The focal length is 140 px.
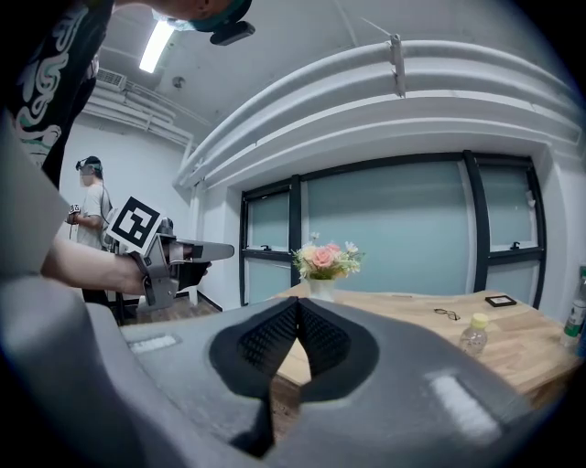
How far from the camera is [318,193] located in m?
1.447

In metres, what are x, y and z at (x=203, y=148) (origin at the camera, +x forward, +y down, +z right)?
(1.195, -0.883, -0.963)

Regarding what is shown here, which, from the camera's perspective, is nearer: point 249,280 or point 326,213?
point 326,213

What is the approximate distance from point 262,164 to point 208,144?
0.615 meters

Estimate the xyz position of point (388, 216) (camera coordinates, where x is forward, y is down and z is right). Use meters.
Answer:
(1.069, -0.131, 0.825)

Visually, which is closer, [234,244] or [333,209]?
[333,209]

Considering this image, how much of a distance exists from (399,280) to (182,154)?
372.8cm

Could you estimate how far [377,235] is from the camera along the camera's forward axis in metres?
1.110

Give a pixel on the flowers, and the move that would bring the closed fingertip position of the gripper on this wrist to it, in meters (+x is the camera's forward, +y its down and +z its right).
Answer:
(326, 259), offset (0.187, 0.008, 0.077)

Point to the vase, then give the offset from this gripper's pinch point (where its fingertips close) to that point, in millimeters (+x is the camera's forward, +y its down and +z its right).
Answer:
(322, 289), offset (238, 101, 82)

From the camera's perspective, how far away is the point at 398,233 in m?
1.016

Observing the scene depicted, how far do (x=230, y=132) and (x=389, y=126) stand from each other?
132.6 cm

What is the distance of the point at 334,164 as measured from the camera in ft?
4.176

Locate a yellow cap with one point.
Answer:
(480,320)

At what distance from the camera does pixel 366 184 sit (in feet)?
3.894

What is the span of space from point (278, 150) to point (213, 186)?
1.362m

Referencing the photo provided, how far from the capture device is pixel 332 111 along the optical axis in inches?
34.66

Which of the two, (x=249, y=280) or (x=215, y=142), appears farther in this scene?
(x=249, y=280)

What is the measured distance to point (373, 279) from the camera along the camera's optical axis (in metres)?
1.099

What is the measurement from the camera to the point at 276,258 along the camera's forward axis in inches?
63.74
